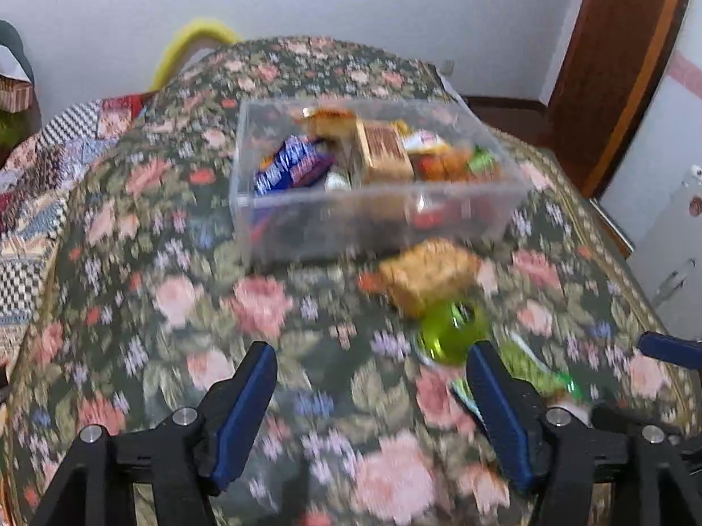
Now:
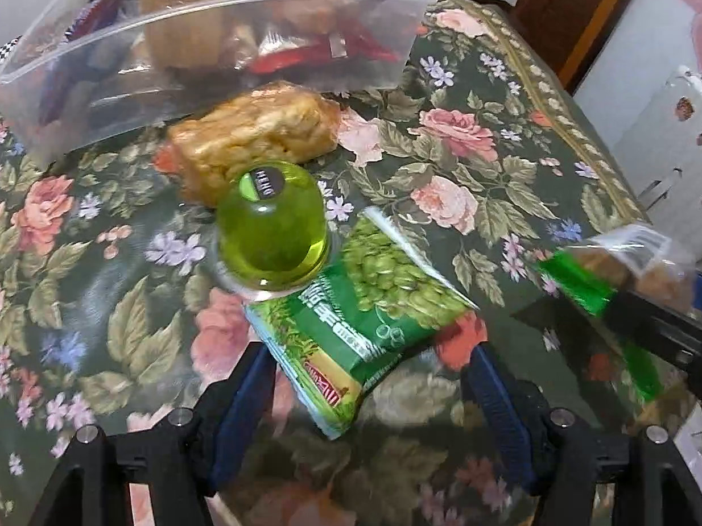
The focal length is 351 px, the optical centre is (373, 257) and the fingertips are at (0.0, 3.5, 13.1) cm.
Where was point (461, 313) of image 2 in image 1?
[561, 387]
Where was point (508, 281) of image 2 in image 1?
[571, 362]
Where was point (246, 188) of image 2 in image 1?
[457, 317]
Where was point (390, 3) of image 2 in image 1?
[508, 192]
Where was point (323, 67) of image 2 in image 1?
[457, 224]
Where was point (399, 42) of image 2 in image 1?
[506, 212]
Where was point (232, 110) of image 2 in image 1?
[419, 258]
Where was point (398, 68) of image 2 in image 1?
[501, 225]
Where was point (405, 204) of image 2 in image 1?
[515, 321]
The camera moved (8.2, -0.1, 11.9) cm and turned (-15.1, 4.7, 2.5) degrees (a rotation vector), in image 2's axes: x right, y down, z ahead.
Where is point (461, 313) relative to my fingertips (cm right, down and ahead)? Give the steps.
Same point in image 1: (561, 387)
Lens distortion: too large to triangulate
Depth by eye: about 12.0 cm
Right of the camera = (x - centre x) * depth / focal length = (461 - 373) * 12.0 / 351 = 3.0 cm
Down from the camera = (y - centre y) * depth / focal length = (313 - 257) * 12.0 / 351 = 1.9 cm
Offset = (right, down, depth) - fingertips = (3.0, 1.9, 12.0) - (0.0, 3.5, 13.1) = (3.0, -1.6, -1.1) cm
If I closed now, would that point be between the fingertips? maybe
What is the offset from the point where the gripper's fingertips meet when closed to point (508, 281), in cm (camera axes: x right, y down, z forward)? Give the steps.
Same point in image 1: (571, 362)
Lens distortion: too large to triangulate
Depth by eye: about 15.9 cm
Right of the camera: about 6.5 cm
Down from the camera: about 1.2 cm
Offset = (right, down, depth) - fingertips = (6.5, 1.2, 15.9) - (0.0, 3.5, 13.1) = (6.5, -2.3, 2.8) cm
If I closed now, would that point be between the fingertips? no
